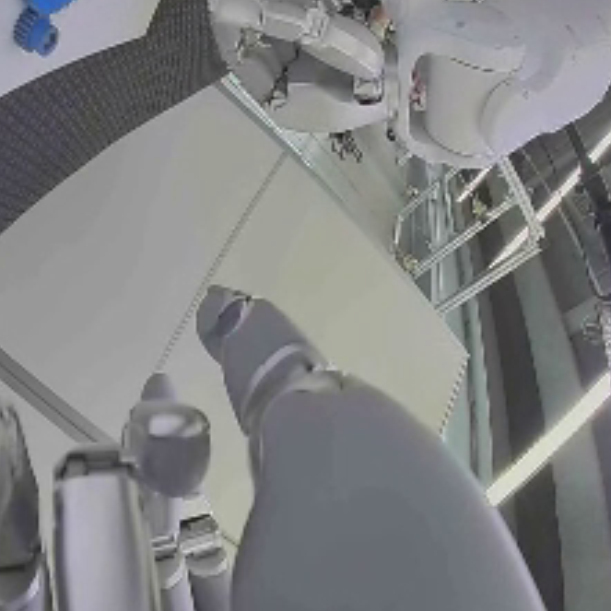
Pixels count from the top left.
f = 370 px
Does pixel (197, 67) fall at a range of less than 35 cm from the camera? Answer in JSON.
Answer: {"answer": false}
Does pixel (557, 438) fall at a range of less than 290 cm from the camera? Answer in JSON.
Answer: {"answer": true}
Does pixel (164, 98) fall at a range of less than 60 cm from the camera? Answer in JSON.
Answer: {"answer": true}
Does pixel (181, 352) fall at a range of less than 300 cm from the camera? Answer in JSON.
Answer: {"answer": true}
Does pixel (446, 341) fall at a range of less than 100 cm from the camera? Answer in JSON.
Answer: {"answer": false}
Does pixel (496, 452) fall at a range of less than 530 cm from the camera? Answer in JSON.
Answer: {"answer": true}
